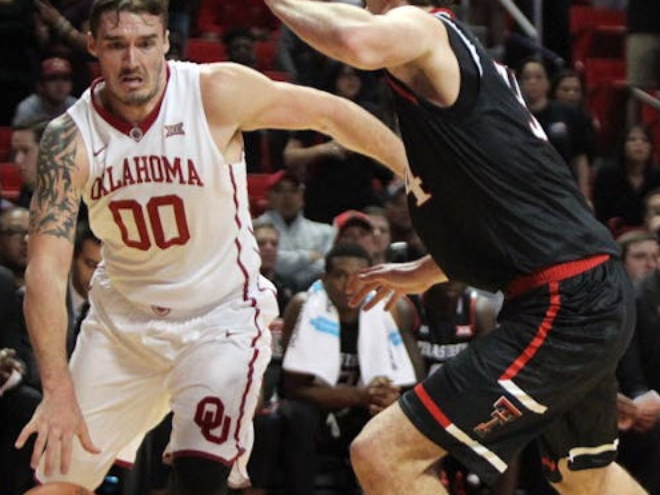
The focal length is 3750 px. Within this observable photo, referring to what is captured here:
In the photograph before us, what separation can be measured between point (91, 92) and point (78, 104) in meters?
0.07

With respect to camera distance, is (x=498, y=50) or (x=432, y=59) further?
(x=498, y=50)

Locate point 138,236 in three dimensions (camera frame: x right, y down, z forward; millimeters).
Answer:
(-582, -32, 11363)

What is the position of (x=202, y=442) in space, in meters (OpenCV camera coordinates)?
(-0.39, 0.59, 11.39)

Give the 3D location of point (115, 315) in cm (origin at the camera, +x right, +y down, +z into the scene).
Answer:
(-67, 21, 1162)

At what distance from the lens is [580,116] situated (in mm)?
25417

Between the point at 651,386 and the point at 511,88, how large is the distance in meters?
8.37

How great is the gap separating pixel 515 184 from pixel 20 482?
729cm

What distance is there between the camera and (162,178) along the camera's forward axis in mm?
11283

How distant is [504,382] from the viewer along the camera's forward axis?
9.68 m

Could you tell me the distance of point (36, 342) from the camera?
34.2ft

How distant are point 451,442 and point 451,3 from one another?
126 centimetres

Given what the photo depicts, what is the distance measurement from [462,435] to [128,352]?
2.16 meters

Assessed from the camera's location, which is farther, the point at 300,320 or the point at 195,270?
the point at 300,320

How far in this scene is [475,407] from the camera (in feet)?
31.6

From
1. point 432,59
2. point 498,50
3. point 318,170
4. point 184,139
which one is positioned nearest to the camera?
point 432,59

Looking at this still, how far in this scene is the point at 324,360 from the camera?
702 inches

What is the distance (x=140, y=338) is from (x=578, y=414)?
73.9 inches

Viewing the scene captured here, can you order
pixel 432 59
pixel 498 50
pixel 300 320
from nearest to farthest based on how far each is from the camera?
1. pixel 432 59
2. pixel 300 320
3. pixel 498 50

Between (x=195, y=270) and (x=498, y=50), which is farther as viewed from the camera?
(x=498, y=50)

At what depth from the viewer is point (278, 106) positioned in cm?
1150

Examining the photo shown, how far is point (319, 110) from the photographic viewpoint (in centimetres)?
1142

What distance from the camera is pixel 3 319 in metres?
17.4
